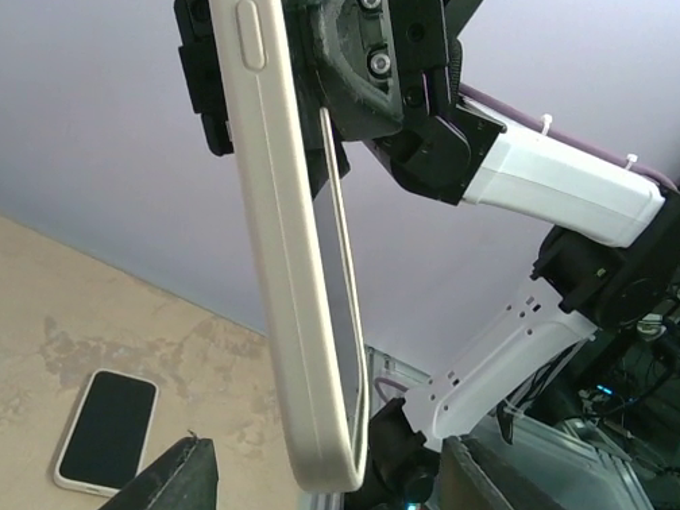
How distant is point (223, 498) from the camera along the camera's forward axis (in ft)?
1.740

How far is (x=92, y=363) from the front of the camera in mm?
596

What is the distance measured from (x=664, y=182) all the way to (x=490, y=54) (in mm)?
316

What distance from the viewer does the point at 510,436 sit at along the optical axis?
0.867m

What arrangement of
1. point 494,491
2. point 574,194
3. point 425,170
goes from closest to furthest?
point 494,491, point 425,170, point 574,194

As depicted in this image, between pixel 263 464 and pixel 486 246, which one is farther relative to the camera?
pixel 486 246

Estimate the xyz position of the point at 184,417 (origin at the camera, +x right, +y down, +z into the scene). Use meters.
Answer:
(-0.180, 0.188, 0.593)

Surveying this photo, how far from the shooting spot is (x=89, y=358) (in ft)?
1.970

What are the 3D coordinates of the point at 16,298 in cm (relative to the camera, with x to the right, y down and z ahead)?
(-39.4, 5.3, 62.2)

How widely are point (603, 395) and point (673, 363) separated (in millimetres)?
1570

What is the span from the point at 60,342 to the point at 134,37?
16.15 inches

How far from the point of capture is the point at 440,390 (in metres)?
0.523

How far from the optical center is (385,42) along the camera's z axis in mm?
187

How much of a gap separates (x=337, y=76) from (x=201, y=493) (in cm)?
10.9

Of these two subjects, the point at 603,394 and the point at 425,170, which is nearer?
the point at 425,170

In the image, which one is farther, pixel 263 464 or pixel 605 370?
pixel 605 370

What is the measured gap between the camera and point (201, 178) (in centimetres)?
78.2

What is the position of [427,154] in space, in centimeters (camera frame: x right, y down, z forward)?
(4.9, -5.6, 30.2)

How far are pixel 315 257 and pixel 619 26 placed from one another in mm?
727

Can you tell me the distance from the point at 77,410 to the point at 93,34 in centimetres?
49.4

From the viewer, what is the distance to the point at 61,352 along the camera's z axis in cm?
58.8

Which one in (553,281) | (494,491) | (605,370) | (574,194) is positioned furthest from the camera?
(605,370)

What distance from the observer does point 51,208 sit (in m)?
0.810
